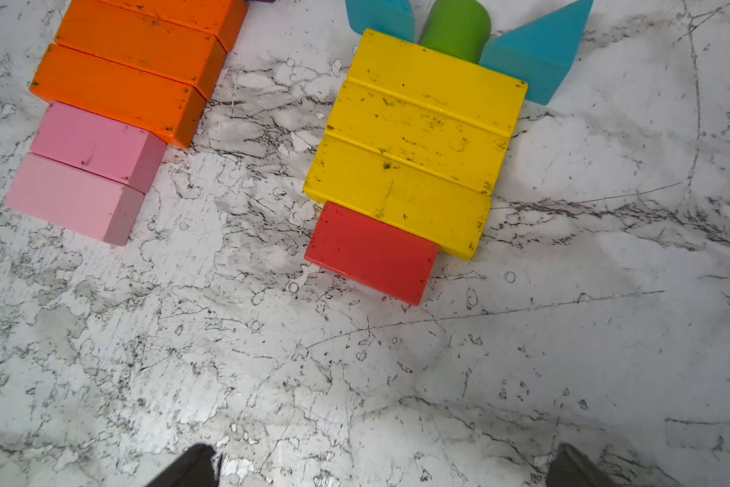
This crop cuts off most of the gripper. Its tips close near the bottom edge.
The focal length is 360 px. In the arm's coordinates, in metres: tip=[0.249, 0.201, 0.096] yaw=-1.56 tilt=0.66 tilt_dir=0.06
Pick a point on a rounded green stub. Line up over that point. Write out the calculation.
Rounded green stub: at (455, 34)
Where the gripper would land: (394, 412)
Error right in the picture: about 0.033 m
Error up in the picture: about 0.181 m
Picture right, in the arm's axes = (cos(yaw), sin(yaw)) = (cos(-1.56), sin(-1.56)) = (0.011, -1.000)
Picture up, in the arm's axes = (-sin(yaw), cos(yaw)) = (1.000, 0.011)
Move = error right * picture right + error up * picture up = 0.033 * (0.011, -1.000) + 0.181 * (1.000, 0.011) = (0.181, -0.031) m
New position = tip + move = (0.249, 0.201) + (0.181, -0.031) = (0.430, 0.170) m
Distance to move = sqrt(0.181^2 + (-0.031)^2) = 0.184 m
Lined up before moving (within 0.02 m)? 0.184 >= 0.02, so no
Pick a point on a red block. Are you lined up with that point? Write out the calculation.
Red block: at (359, 246)
Where the gripper would land: (394, 412)
Error right in the picture: about -0.017 m
Error up in the picture: about 0.075 m
Picture right, in the arm's axes = (cos(yaw), sin(yaw)) = (cos(-1.56), sin(-1.56)) = (0.011, -1.000)
Picture up, in the arm's axes = (-sin(yaw), cos(yaw)) = (1.000, 0.011)
Move = error right * picture right + error up * picture up = -0.017 * (0.011, -1.000) + 0.075 * (1.000, 0.011) = (0.075, 0.018) m
New position = tip + move = (0.249, 0.201) + (0.075, 0.018) = (0.324, 0.219) m
Distance to move = sqrt(0.075^2 + 0.018^2) = 0.077 m
Lined up (within 0.02 m)? 0.077 >= 0.02, so no
